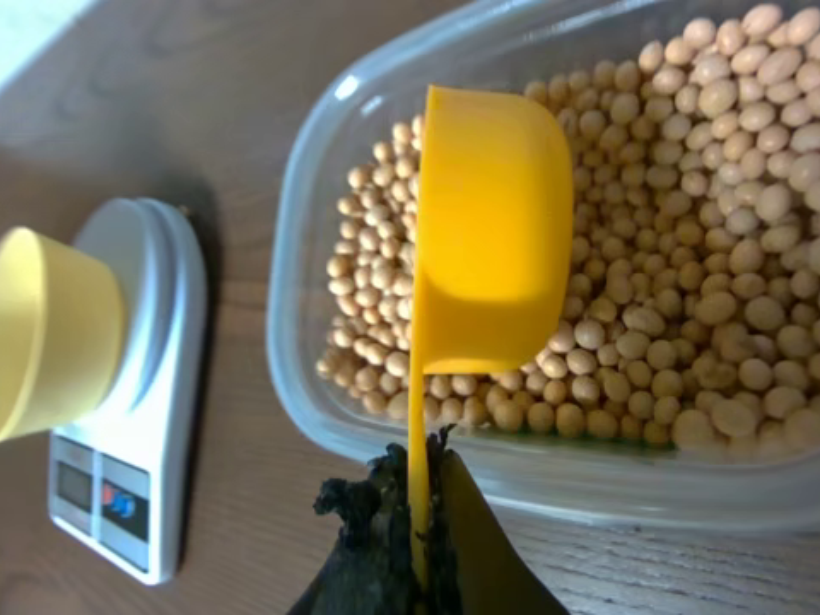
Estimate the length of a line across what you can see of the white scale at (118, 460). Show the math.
Real size ~ 21.6 cm
Edge pixels: (107, 558), (147, 200)
Size in pixels = sqrt((147 - 107)**2 + (558 - 200)**2) = 360 px
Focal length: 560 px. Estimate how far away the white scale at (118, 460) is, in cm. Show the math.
Depth = focal length * real size / size in pixels = 560 * 21.6 / 360 = 33.6 cm
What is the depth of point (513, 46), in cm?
14.5
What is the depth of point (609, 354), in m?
0.131
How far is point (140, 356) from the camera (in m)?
0.299
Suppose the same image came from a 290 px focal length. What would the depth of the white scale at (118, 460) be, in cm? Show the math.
Depth = focal length * real size / size in pixels = 290 * 21.6 / 360 = 17.4 cm
